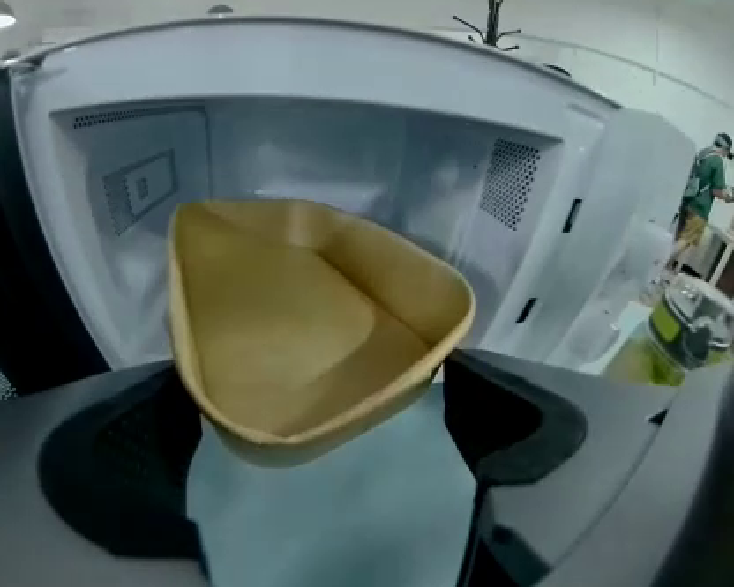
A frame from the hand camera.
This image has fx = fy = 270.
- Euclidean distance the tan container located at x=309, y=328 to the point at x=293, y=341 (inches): 0.4
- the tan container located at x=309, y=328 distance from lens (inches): 5.5
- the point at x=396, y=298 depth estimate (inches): 5.9
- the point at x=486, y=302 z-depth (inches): 8.0
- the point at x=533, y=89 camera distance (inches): 3.7
